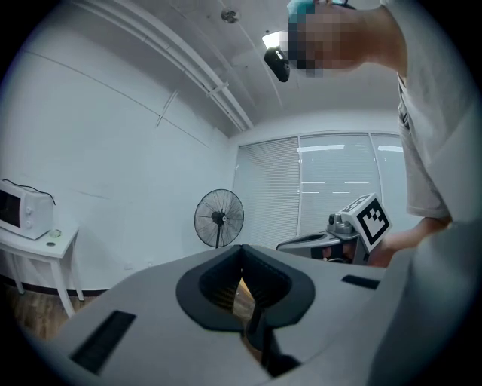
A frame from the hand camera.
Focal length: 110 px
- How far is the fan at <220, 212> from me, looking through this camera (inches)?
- I'd estimate 62.2 in.
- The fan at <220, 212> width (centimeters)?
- 66.0 cm wide.
